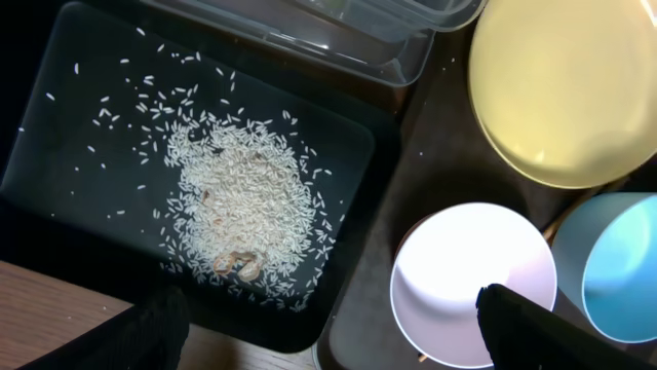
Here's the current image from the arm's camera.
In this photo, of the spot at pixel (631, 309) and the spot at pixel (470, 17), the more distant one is the spot at pixel (631, 309).
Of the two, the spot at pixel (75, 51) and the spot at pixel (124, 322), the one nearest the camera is the spot at pixel (124, 322).
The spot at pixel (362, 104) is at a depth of 9.2 in.
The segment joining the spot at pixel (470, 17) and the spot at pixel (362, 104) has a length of 3.5 in.
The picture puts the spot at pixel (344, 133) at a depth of 10.4 in.
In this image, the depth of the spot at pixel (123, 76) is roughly 9.6 in.
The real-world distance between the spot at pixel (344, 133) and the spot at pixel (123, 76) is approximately 6.7 in.
